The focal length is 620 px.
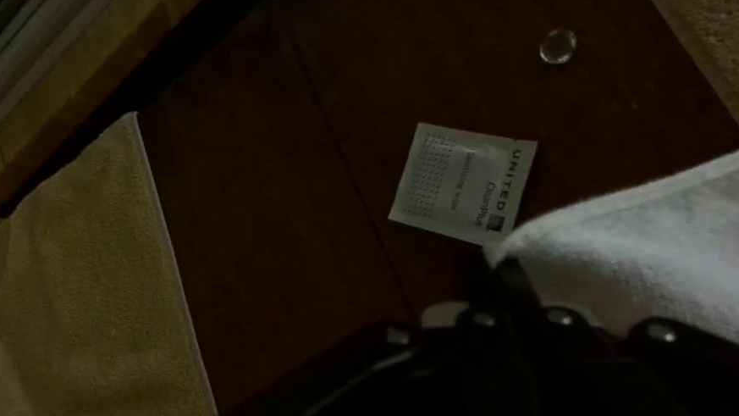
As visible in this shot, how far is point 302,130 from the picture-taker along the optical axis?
0.44 metres

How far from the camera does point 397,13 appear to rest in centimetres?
41.2

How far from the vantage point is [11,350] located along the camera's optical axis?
21.52 inches

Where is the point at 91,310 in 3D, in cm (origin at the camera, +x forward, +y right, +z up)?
(50.5, -22.4, -8.3)

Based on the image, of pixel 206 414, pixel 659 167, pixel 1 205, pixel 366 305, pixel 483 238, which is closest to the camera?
pixel 659 167

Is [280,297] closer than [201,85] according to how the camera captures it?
Yes

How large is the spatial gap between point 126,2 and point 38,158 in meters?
0.18

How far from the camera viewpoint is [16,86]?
0.60 metres

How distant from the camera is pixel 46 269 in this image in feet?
1.79

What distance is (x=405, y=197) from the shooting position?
376 mm

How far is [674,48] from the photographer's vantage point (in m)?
0.31

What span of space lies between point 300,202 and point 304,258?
40mm

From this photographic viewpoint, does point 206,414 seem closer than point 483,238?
No

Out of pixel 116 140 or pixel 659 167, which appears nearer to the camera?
pixel 659 167

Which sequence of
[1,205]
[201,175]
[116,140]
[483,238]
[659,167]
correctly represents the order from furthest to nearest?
[1,205]
[116,140]
[201,175]
[483,238]
[659,167]

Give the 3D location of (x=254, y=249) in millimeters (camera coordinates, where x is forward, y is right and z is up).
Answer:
(438, -81, -29)

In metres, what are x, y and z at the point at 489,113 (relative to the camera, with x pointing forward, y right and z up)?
(0.361, 0.070, 0.055)

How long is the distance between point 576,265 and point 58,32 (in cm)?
56.3

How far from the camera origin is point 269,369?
0.41 meters

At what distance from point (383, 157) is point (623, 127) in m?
0.14

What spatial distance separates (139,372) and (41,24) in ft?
1.10

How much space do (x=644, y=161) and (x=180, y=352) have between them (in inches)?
13.05

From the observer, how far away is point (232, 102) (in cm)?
48.0
